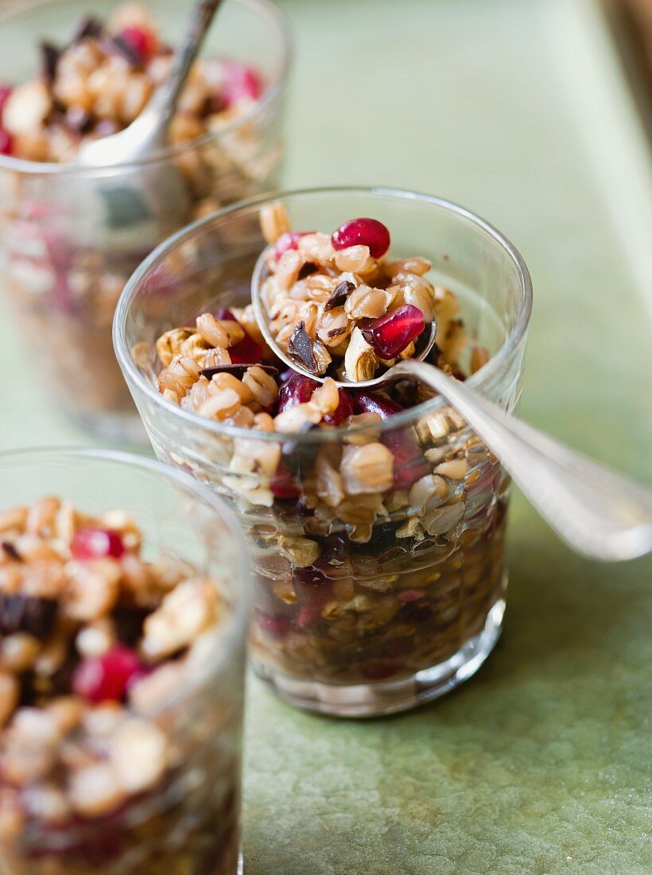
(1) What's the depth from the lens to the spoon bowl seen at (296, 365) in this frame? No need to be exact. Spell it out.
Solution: Three hundred five millimetres.
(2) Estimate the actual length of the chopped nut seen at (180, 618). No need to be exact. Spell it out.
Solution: Fifteen millimetres.
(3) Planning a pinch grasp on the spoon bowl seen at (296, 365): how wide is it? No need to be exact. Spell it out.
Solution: Thirty-five millimetres.
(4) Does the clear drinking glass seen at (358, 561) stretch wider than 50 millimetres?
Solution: Yes.
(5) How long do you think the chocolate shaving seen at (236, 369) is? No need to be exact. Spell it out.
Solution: Fifteen millimetres.
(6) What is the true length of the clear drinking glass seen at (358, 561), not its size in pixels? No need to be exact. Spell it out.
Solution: One hundred one millimetres.
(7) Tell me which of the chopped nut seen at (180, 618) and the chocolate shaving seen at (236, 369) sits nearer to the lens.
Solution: The chopped nut.
